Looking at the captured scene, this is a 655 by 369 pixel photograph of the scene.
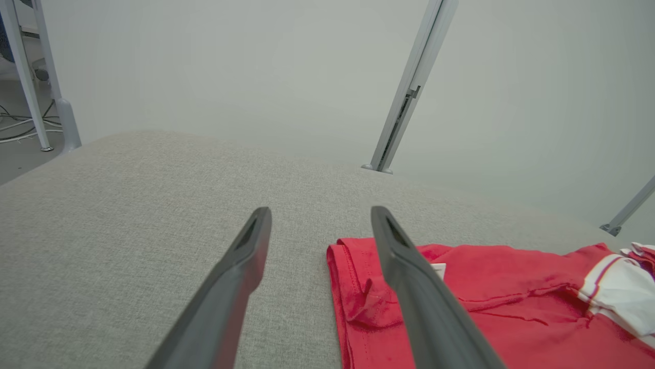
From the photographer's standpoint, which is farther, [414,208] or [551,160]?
[551,160]

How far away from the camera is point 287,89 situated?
705 mm

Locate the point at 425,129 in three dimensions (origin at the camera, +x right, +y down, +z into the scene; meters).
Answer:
(0.298, -0.166, 0.769)

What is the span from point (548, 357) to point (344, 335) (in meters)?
0.18

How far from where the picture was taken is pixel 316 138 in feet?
2.57

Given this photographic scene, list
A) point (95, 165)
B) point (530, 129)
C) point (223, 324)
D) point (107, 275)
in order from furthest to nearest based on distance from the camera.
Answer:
point (530, 129)
point (95, 165)
point (107, 275)
point (223, 324)

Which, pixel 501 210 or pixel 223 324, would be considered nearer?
pixel 223 324

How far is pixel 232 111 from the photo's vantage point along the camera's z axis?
739mm

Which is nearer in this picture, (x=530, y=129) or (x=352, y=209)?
(x=352, y=209)

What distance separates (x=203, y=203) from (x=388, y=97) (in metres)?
0.60

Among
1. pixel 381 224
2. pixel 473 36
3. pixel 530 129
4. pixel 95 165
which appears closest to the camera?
pixel 381 224

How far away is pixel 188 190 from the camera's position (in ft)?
0.98

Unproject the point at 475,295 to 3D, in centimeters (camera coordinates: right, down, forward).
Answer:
(13.8, 10.3, 23.7)

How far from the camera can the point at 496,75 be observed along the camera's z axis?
0.68 meters

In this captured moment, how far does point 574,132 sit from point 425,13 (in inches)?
24.12

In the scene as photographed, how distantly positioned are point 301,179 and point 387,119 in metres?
0.47

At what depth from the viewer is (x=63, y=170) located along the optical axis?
298mm

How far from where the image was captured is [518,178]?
85.5cm

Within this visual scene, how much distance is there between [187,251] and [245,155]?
218 mm

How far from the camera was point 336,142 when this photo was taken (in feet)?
2.59

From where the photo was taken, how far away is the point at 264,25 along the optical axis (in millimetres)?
618

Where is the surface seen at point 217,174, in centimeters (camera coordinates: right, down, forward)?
(-14.9, -1.4, 34.2)

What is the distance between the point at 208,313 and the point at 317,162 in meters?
0.39
